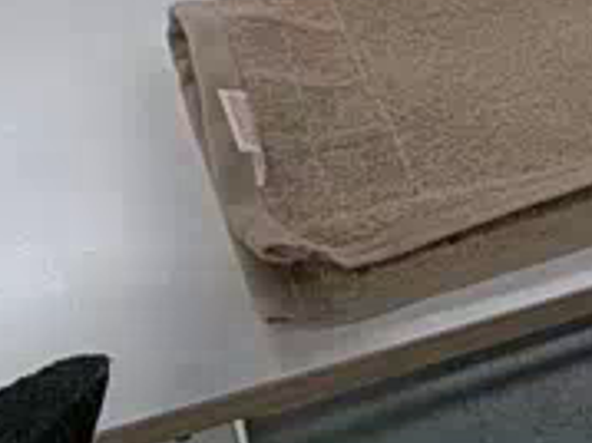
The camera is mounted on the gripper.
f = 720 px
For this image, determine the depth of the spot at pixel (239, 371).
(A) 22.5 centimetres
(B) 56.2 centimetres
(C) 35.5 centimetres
(A)
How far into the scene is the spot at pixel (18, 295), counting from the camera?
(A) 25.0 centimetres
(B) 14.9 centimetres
(A)
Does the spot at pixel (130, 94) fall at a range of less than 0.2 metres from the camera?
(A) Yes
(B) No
(B)
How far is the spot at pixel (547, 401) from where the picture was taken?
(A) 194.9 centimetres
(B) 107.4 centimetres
(B)
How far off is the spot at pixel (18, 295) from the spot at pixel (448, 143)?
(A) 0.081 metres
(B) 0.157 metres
(B)
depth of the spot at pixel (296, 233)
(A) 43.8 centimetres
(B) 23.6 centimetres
(B)
